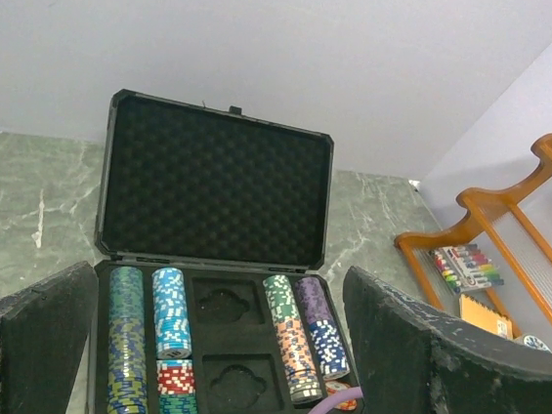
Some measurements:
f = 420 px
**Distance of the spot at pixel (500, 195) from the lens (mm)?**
819

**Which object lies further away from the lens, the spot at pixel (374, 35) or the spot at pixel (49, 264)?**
spot at pixel (374, 35)

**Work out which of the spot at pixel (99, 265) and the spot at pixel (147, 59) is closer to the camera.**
spot at pixel (99, 265)

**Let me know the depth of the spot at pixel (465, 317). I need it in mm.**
770

